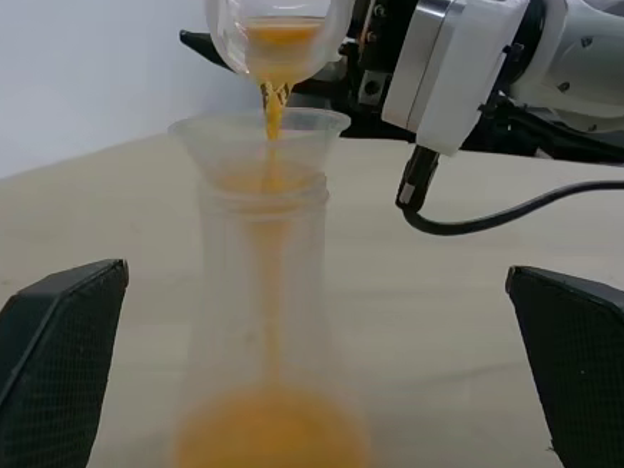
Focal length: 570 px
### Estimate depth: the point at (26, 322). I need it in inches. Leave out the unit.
2.6

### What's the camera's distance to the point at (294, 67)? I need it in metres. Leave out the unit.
0.193

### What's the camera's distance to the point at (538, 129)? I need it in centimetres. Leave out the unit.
27.2

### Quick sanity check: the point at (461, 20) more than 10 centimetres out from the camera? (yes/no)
Yes

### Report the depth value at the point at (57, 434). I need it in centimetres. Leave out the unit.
6.8

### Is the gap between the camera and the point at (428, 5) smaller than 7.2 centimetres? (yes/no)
No

